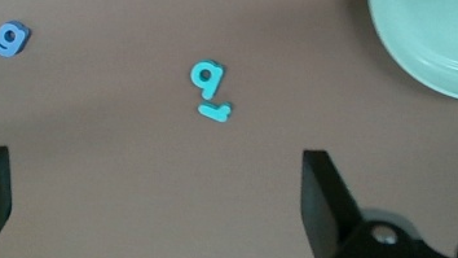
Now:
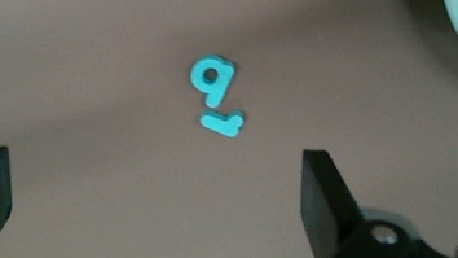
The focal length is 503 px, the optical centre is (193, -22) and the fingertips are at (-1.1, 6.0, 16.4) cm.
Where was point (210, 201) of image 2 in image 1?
[206, 173]
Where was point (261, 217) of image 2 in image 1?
[246, 186]
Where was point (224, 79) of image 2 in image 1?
[216, 78]
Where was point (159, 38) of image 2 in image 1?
[167, 46]
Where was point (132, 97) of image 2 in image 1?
[146, 91]
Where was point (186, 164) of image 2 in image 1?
[188, 143]
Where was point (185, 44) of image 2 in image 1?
[187, 51]
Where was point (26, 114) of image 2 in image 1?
[67, 104]
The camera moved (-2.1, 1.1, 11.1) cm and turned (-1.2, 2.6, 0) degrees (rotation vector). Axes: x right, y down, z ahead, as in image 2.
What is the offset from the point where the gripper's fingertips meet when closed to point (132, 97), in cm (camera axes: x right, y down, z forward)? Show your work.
Match in image 1: (146, 91)
Lens distortion: small, but the parallax is too slight for a reliable depth
Estimated depth: about 33.7 cm
Right of the camera = (x - centre x) * depth / focal length = (132 - 193) * 33.7 / 503 = -4.1 cm
Down from the camera = (y - centre y) * depth / focal length = (97 - (-22)) * 33.7 / 503 = 8.0 cm
From the fingertips = (right, down, depth) - fingertips = (-4.1, 8.0, 33.7) - (-1.1, 6.0, 16.4) = (-3.0, 2.0, 17.3) cm
Between the fingers? no
